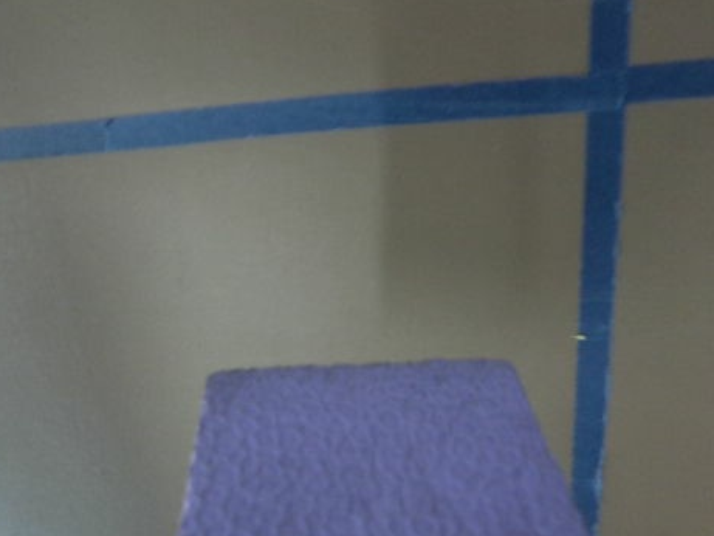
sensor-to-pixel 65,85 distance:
0.206 meters
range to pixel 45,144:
0.213 meters
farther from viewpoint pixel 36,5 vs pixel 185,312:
pixel 185,312
